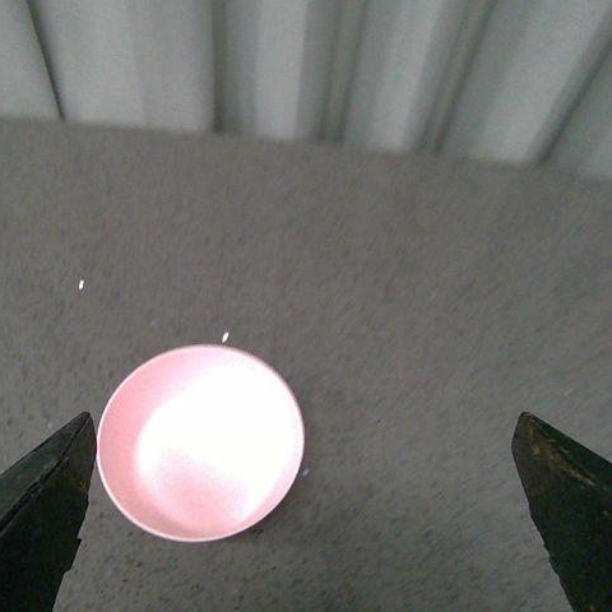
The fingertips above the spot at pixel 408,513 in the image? yes
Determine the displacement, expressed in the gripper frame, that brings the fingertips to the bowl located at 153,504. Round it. 3 in left, 7 in down, 5 in forward
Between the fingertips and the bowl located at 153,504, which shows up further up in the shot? the fingertips
